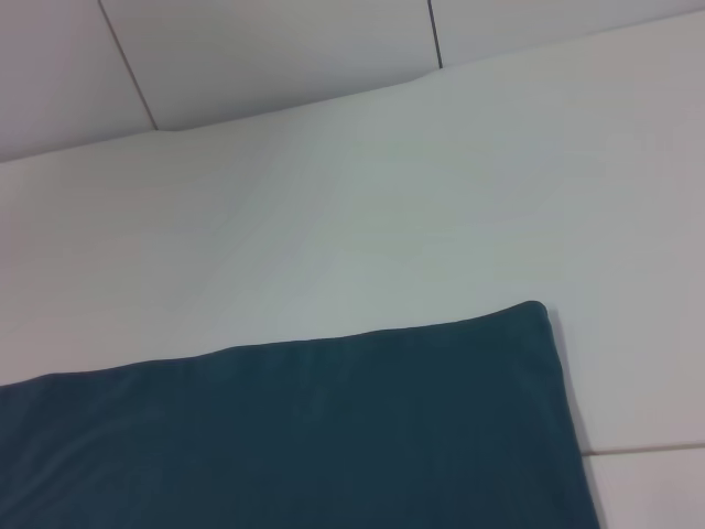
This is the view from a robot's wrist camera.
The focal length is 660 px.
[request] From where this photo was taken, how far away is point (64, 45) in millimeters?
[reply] 804
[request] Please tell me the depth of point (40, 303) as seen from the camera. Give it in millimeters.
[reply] 580
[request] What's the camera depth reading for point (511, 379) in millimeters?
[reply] 363
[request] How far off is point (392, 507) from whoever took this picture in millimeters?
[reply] 317
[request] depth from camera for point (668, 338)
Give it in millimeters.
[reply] 360
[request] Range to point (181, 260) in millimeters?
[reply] 577
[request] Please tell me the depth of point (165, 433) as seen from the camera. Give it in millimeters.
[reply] 400
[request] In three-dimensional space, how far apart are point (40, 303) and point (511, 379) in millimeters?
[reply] 419
